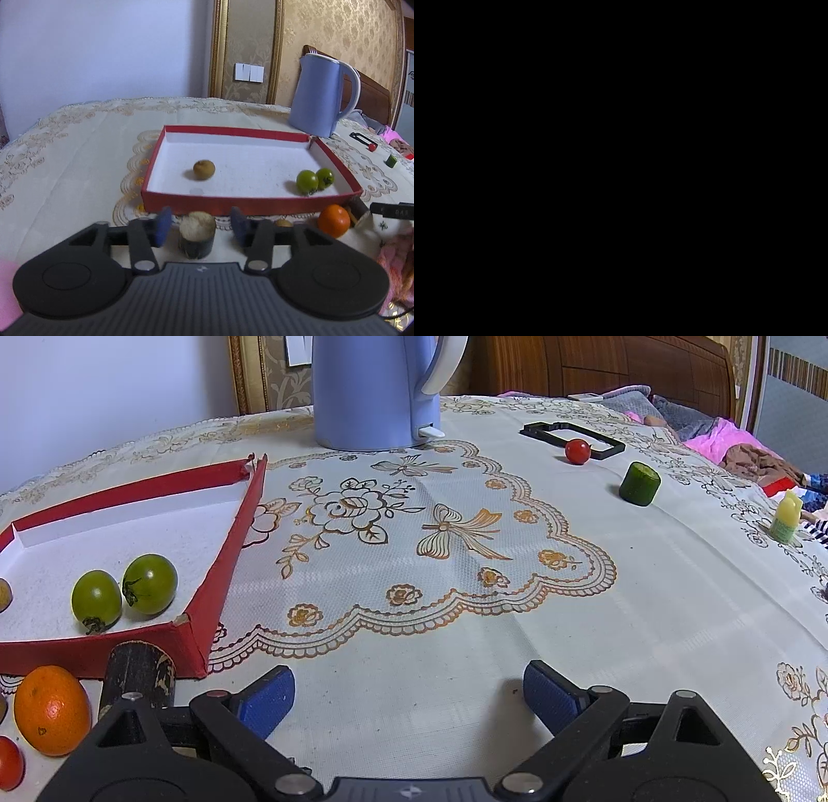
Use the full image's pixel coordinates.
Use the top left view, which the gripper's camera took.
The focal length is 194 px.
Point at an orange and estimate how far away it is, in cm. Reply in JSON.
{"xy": [333, 220], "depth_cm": 17.4}
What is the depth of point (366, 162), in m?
0.360
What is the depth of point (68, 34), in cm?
59.7
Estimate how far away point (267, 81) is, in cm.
93.8
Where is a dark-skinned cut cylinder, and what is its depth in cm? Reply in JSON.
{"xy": [197, 238], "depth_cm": 14.2}
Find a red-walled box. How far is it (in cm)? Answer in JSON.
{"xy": [248, 207], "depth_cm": 20.4}
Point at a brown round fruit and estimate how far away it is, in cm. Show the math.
Position in the image: (204, 169)
Edges: (192, 169), (214, 169)
Size in the image = 214 - 192 = 22 px
Actual size ~ 3.0 cm
Distance from the camera = focal length * actual size / size in the image = 194 * 3.0 / 22 = 26.5 cm
